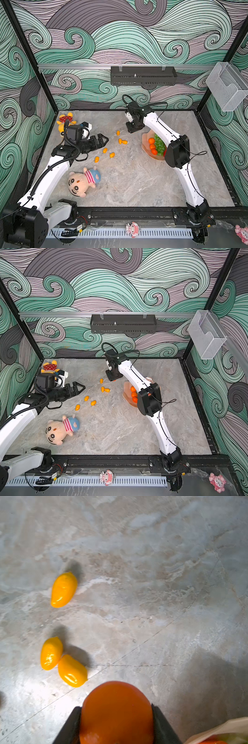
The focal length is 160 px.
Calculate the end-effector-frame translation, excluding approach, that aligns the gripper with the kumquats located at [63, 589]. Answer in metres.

left: 0.054, then up: 0.046

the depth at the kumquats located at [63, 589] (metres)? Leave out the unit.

0.166

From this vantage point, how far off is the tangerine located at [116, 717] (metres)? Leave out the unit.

0.077

